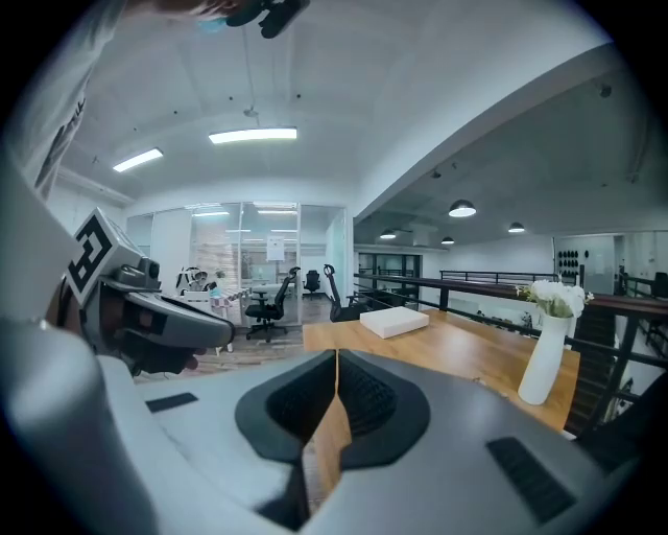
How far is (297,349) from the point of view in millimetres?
2128

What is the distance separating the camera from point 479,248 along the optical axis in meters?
5.093

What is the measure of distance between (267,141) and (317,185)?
130.3 centimetres

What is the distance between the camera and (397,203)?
4868 millimetres

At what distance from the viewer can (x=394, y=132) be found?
162.9cm

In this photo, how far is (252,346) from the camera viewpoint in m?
2.104

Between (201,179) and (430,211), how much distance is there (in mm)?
6887

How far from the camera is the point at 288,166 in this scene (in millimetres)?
2756

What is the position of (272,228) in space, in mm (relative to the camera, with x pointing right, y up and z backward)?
(-1254, 838, -2898)

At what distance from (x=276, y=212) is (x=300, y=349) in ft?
8.200

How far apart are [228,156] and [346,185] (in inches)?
99.86

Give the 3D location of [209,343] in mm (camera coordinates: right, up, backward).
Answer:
(-119, -67, -115)

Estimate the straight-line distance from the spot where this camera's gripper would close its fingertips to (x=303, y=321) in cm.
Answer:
350.9

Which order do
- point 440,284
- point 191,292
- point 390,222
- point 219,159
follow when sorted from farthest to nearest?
point 390,222 → point 219,159 → point 191,292 → point 440,284

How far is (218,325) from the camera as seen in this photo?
123mm

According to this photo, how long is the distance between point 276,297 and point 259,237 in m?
1.235

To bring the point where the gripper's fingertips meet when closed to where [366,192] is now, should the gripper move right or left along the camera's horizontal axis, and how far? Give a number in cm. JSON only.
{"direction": "right", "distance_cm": 52.8}

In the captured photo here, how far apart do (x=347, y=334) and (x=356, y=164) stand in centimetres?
343.1

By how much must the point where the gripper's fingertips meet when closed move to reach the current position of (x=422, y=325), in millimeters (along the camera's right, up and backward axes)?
(481, -249, -688)

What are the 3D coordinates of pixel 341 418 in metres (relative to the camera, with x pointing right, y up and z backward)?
(0.011, -0.351, -0.295)

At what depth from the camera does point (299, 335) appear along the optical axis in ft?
8.450

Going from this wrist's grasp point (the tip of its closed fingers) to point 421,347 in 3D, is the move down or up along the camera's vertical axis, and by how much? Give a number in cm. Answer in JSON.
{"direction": "down", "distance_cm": 27.6}

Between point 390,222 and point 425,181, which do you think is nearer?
point 425,181

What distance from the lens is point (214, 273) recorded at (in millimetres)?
2664

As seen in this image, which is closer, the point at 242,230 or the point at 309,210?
the point at 242,230

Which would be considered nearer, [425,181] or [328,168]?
[328,168]

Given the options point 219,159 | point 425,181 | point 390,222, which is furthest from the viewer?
point 390,222
